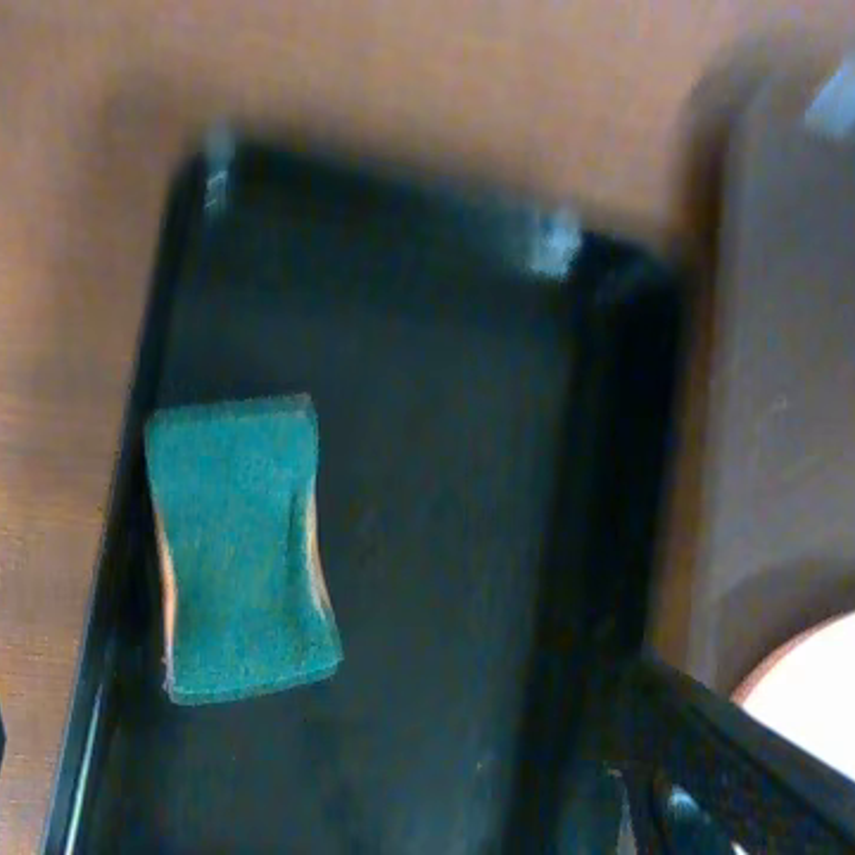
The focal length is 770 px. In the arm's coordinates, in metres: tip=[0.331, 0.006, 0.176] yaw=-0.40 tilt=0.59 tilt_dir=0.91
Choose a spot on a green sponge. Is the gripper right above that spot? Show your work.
Green sponge: at (241, 547)
Spot straight below the gripper: (225, 582)
Error right in the picture ≈ 0.005 m
Error up in the picture ≈ 0.011 m
Picture right, in the arm's axes = (cos(yaw), sin(yaw)) = (cos(-0.40), sin(-0.40)) = (0.921, -0.389)
Picture up, in the arm's axes = (-sin(yaw), cos(yaw)) = (0.389, 0.921)
Move = error right * picture right + error up * picture up = 0.005 * (0.921, -0.389) + 0.011 * (0.389, 0.921) = (0.009, 0.008) m
New position = tip + move = (0.331, 0.006) + (0.009, 0.008) = (0.340, 0.014) m
Length of the move = sqrt(0.009^2 + 0.008^2) = 0.012 m
Lined up (within 0.02 m)? 0.012 < 0.02, so yes
